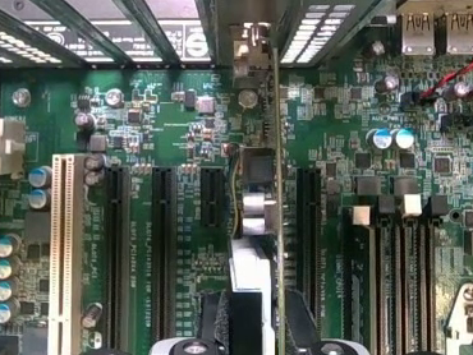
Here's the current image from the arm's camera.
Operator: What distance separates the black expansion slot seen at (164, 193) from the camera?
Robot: 21.6 cm
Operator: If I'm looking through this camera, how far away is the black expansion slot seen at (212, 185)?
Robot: 21.4 cm
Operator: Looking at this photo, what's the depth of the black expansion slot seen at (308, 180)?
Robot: 21.1 cm
